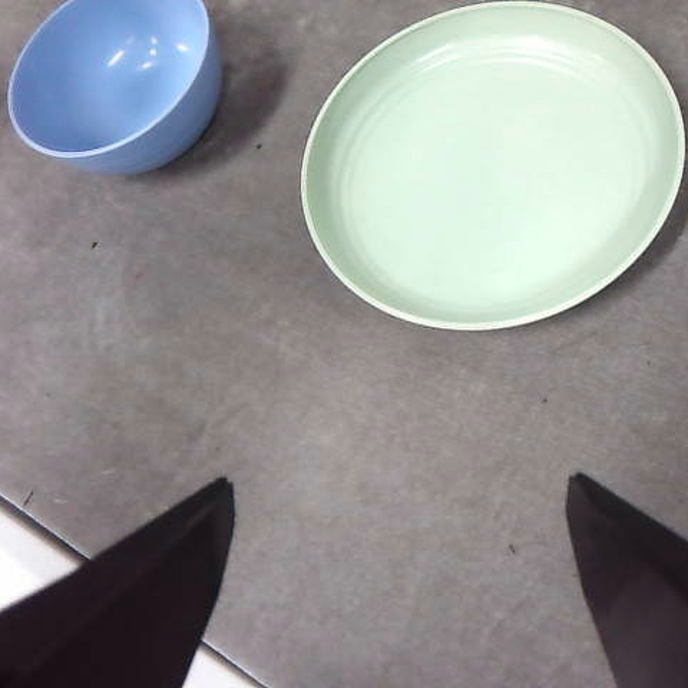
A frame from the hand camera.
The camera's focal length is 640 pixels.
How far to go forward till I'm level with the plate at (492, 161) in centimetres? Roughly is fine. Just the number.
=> 27
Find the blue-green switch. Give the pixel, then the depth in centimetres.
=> Not visible
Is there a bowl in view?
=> Yep
